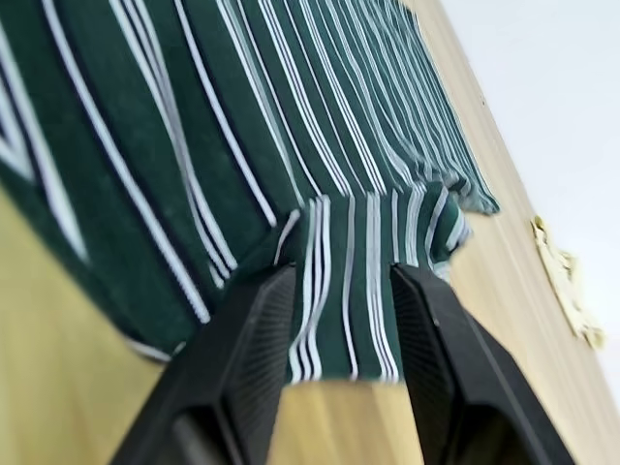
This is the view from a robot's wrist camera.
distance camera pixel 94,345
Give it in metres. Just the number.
0.087
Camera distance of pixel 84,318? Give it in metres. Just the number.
0.088
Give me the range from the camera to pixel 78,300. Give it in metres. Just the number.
0.089
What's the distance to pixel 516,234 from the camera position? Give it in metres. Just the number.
0.470
